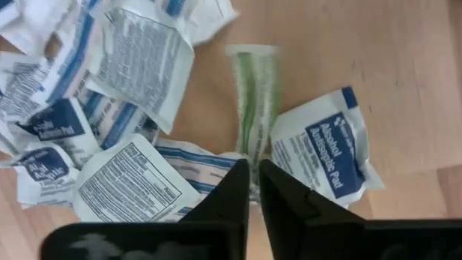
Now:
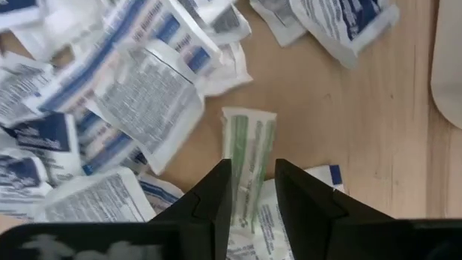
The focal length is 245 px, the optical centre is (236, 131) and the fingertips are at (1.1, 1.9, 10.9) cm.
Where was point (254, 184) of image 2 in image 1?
[267, 123]
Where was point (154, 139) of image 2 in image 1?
[155, 99]
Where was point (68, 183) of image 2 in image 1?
[90, 161]
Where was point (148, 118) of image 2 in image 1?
[144, 79]
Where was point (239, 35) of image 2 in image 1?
out of view
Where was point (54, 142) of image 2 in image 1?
[68, 128]
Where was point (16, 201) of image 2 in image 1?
[56, 191]
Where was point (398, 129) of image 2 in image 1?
[413, 27]
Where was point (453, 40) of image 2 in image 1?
out of view
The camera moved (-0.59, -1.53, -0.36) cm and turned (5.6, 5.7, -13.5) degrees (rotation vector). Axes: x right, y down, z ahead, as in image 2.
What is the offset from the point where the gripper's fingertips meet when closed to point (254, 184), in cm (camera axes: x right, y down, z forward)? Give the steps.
Match in image 1: (267, 123)
Lens distortion: small
Without the rotation = (267, 123) rotated by (-5.6, -5.7, 13.5) degrees = (241, 151)
Parallax in y = 151 - 184 = -33 px
Pixels from centre = 151 - 131 = 20 px
Depth = (focal length * move down - pixels from centre * move ahead) / parallax = (245 * (-1.53) - 20 * (-0.36)) / (-33) = (-374.85 - (-7.2)) / (-33) = -367.65 / (-33) = 11.1 cm
Right of the camera = (x - centre x) * depth / focal length = (254 - 236) * 11.1 / 245 = 0.8 cm
Down from the camera = (y - centre y) * depth / focal length = (184 - 131) * 11.1 / 245 = 2.4 cm
From the fingertips = (right, down, depth) - fingertips = (0.8, 2.4, 11.1) - (1.1, 1.9, 10.9) = (-0.3, 0.5, 0.2) cm
Is that point where the fingertips would close? yes
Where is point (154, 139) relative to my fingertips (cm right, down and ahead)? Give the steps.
Match in image 1: (155, 99)
Lens distortion: small
Without the rotation = (155, 99) rotated by (-5.6, -5.7, 13.5) degrees = (136, 101)
Parallax in y = 101 - 139 = -38 px
Pixels from centre = 101 - 131 = -30 px
Depth = (focal length * move down - pixels from centre * move ahead) / parallax = (245 * (-1.53) - (-30) * (-0.36)) / (-38) = (-374.85 - 10.8) / (-38) = -385.65 / (-38) = 10.1 cm
Right of the camera = (x - centre x) * depth / focal length = (154 - 236) * 10.1 / 245 = -3.4 cm
Down from the camera = (y - centre y) * depth / focal length = (139 - 131) * 10.1 / 245 = 0.3 cm
From the fingertips = (right, down, depth) - fingertips = (-3.4, 0.3, 10.1) - (1.1, 1.9, 10.9) = (-4.5, -1.6, -0.8) cm
Is that point where the fingertips would close? maybe
